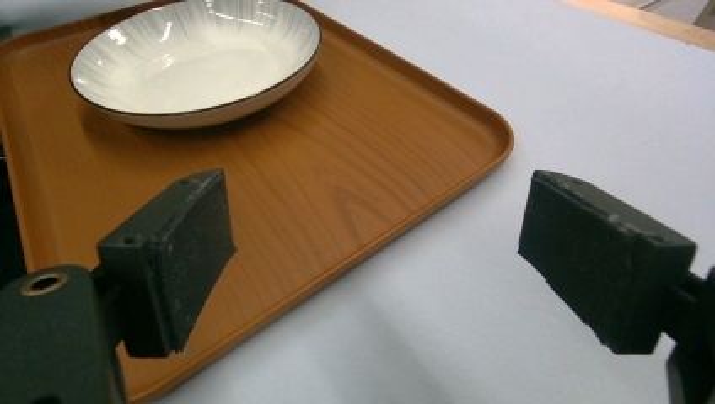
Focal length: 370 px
estimated depth of the surface at 489,212: 20.5 centimeters.
straight-line distance the tray @ 354,202 to the surface at 489,212: 7.6 centimeters.
measured depth of the surface at 486,244: 19.1 centimeters.
